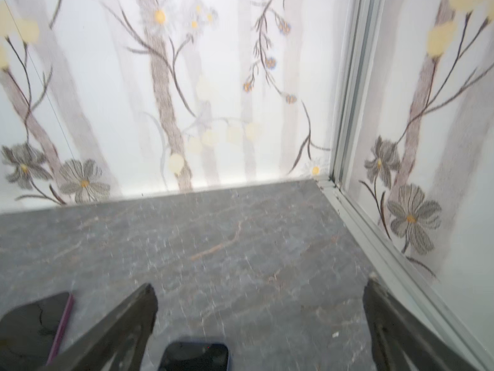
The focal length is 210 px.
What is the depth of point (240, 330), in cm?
24.8
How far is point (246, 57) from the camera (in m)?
0.433
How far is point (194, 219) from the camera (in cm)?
40.8
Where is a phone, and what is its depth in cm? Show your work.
Pixel: (185, 355)
Edges: (162, 356), (229, 356)
Apparent span = 229 - 162 = 67 px
Physical span ≈ 7.1 cm
Distance = focal length * physical span / apparent span = 210 * 7.1 / 67 = 22.3 cm
